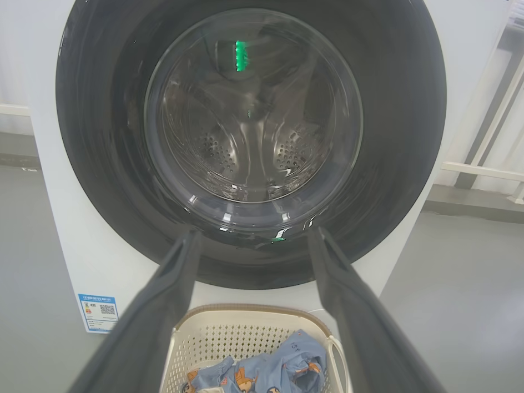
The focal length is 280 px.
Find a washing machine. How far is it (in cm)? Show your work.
Location: (246, 114)
Opposite edges: (41, 163), (439, 163)
Apparent span = 439 - 41 = 398 px
Physical span ~ 51.6 cm
Distance from the camera = focal length * physical span / apparent span = 280 * 51.6 / 398 = 36.3 cm
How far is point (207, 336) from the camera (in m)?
0.499
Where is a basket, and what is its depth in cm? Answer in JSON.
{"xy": [238, 331], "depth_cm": 50.7}
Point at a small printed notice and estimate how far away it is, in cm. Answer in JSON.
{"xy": [98, 306], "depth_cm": 48.6}
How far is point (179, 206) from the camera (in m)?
0.399
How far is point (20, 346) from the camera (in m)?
0.493
